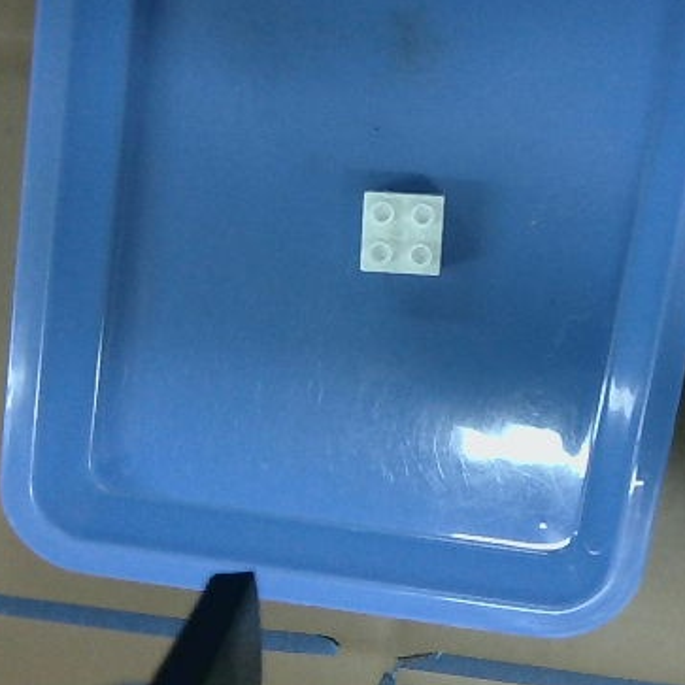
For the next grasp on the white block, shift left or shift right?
left

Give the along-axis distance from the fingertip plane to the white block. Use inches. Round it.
8

